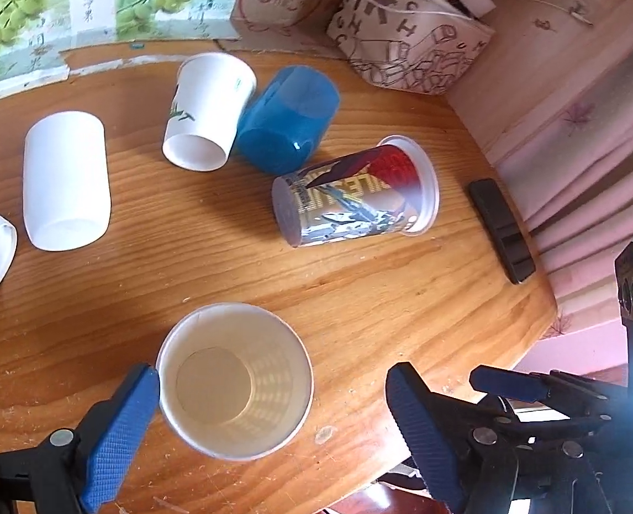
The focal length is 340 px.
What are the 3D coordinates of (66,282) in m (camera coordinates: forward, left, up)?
(0.189, 0.173, -0.016)

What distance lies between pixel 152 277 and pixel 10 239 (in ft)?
0.368

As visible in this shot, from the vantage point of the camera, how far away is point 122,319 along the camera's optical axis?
0.199m

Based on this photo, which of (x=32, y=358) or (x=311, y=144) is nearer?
(x=32, y=358)

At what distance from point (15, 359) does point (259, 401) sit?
17.2cm

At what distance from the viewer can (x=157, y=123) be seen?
270 mm

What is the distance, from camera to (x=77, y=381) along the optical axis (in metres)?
0.169

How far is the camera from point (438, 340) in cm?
30.5

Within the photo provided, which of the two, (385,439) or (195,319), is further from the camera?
(385,439)

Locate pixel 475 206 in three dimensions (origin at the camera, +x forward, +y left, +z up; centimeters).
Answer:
(42.1, -21.6, 7.0)

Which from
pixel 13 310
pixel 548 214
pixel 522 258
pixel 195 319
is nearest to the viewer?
pixel 195 319

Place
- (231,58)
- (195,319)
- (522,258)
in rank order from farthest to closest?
(522,258) → (231,58) → (195,319)

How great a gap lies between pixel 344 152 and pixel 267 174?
0.326 ft

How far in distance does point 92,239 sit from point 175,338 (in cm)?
12.2

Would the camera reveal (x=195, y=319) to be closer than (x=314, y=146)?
Yes

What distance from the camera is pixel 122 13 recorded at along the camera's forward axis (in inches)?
11.29

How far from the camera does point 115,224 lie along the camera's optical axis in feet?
0.724

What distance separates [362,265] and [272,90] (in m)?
0.174

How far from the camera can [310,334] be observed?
25.3 cm

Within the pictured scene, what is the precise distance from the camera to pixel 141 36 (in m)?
0.309

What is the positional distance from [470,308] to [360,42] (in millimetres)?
373

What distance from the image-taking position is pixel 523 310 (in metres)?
0.391

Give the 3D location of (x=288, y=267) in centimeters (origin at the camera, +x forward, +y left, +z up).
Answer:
(26.7, 2.2, -0.8)
